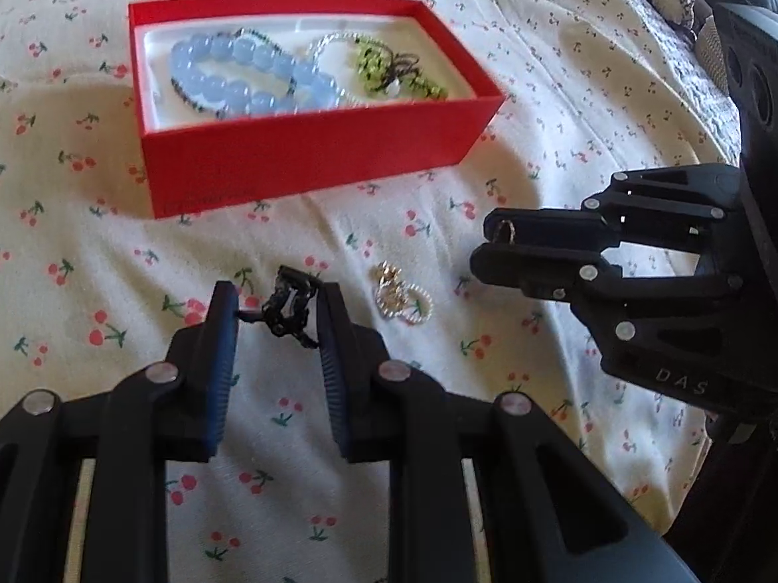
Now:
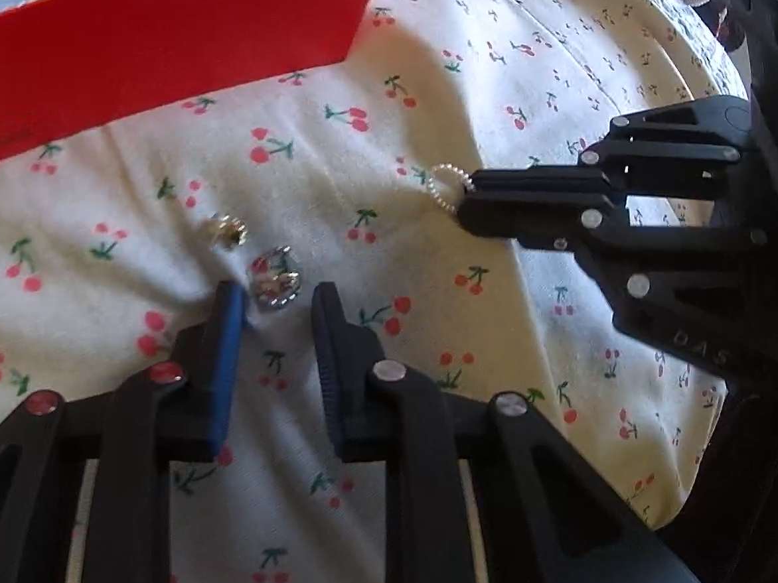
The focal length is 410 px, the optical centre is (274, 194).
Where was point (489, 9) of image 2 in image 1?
[558, 122]
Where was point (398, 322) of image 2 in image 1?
[482, 351]
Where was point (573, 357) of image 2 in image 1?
[594, 385]
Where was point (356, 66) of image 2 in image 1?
[468, 169]
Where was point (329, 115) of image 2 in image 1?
[452, 206]
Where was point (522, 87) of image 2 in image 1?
[576, 190]
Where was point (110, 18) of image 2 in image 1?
[341, 128]
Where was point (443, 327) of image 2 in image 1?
[511, 354]
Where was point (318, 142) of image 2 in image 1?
[445, 226]
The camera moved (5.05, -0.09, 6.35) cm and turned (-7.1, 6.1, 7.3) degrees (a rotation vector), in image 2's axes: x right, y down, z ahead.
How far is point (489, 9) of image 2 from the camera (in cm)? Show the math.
Match in image 1: (558, 122)
Lens distortion: too large to triangulate
Estimated depth ≈ 21.3 cm
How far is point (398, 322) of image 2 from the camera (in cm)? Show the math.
Match in image 1: (482, 351)
Lens distortion: too large to triangulate
Estimated depth ≈ 12.1 cm
